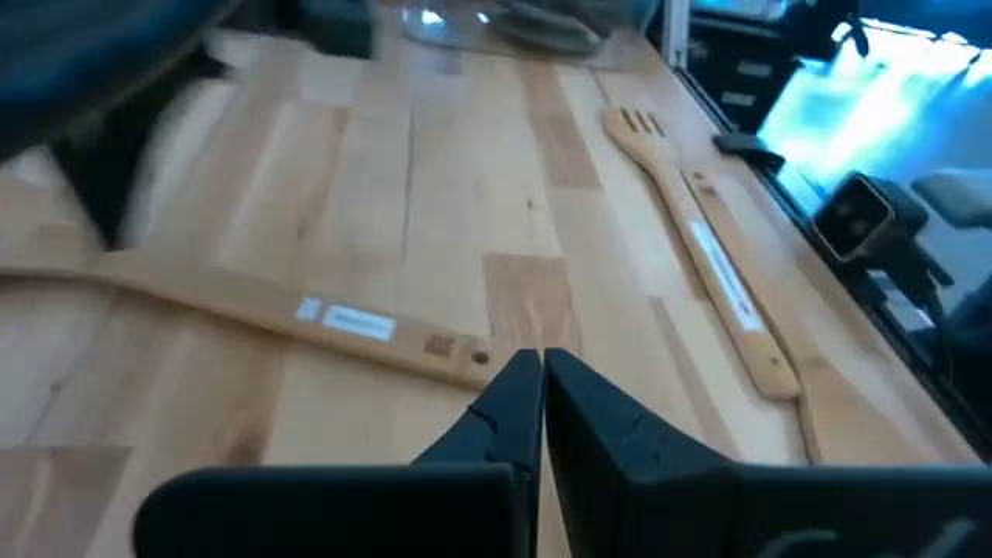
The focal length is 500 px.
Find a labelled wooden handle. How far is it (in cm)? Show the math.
Position in the image: (394, 340)
Endpoints: (287, 336), (300, 291)
Apparent size = √((300 - 287)² + (336 - 291)²) = 47 px
Actual size ≈ 2.1 cm
Distance = focal length · actual size / apparent size = 500 · 2.1 / 47 = 22.3 cm
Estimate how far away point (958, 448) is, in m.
0.237
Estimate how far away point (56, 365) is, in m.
0.188
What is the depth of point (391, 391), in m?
0.207
